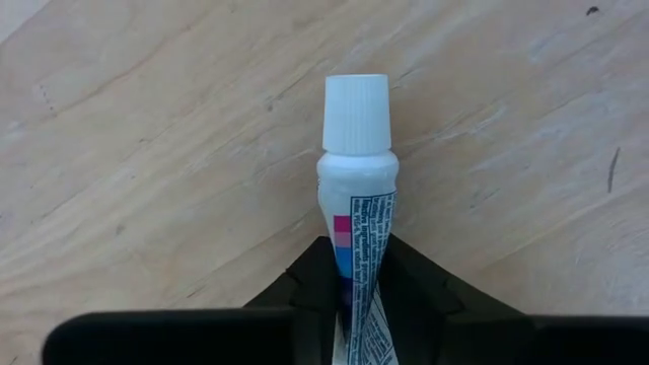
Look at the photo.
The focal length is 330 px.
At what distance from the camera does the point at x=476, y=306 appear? Close to 6.0 centimetres.
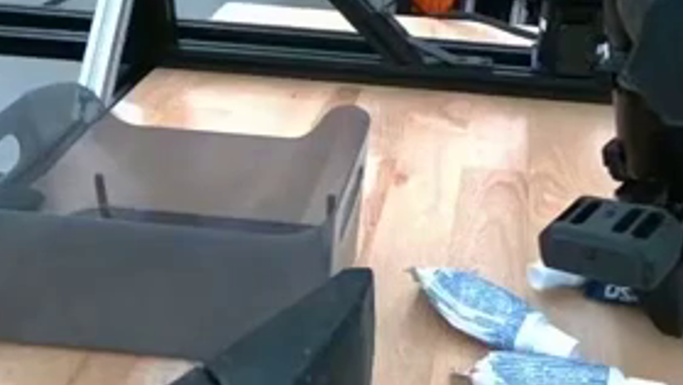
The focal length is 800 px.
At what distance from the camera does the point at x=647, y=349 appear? Close to 38.5 centimetres.
